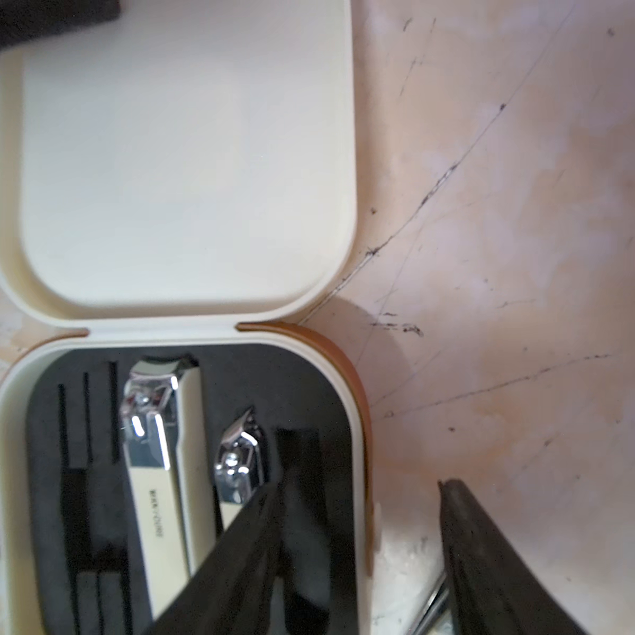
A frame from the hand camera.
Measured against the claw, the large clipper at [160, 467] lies left.
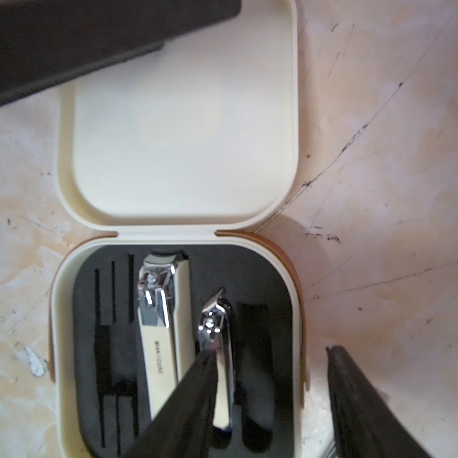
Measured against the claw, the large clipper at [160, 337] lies left.
